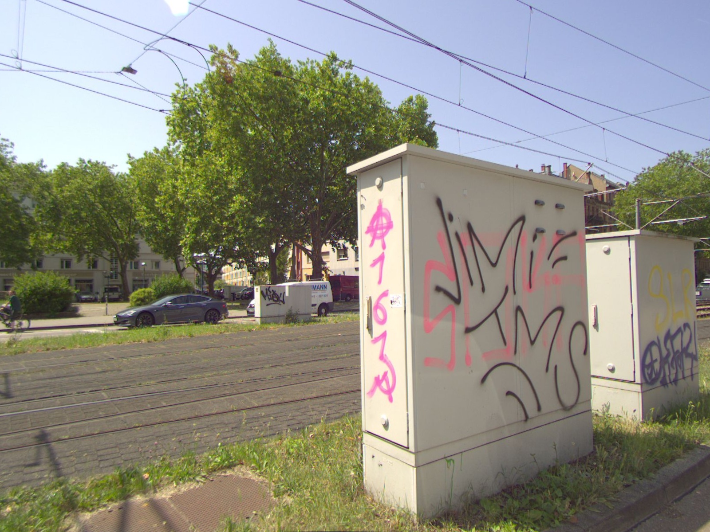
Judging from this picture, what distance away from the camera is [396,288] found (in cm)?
255

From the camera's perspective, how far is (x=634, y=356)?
4.25 metres

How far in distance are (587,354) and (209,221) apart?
97.7ft

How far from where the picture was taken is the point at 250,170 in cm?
2955

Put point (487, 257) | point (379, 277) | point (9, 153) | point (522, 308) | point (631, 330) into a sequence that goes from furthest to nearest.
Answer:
point (9, 153) > point (631, 330) > point (522, 308) > point (487, 257) > point (379, 277)

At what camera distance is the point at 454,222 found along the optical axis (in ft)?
9.05

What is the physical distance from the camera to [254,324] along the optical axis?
14.0 meters

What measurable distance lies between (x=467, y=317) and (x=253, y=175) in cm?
2825

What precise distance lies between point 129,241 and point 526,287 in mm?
67422

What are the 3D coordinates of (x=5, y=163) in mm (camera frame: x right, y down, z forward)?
(-36956, -10465, 44652)

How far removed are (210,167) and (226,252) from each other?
2658 centimetres

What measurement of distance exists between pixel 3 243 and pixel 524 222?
51740 mm

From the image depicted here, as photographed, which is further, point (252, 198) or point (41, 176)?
point (41, 176)

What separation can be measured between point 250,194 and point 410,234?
2954cm

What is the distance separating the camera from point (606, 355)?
14.6 feet

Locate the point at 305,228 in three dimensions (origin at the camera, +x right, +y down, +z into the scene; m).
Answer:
(-4.83, -3.42, 41.90)

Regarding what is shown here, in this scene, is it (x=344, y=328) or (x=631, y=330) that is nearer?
(x=631, y=330)

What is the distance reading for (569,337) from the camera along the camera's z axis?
3526 mm

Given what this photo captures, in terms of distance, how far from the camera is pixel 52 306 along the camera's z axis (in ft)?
76.8

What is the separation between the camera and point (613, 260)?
14.4ft

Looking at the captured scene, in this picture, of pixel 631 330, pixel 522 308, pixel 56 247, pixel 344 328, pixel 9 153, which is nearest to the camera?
pixel 522 308

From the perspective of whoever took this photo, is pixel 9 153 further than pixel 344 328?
Yes

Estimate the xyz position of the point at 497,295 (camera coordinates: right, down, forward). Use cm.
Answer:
(95, 19, 298)
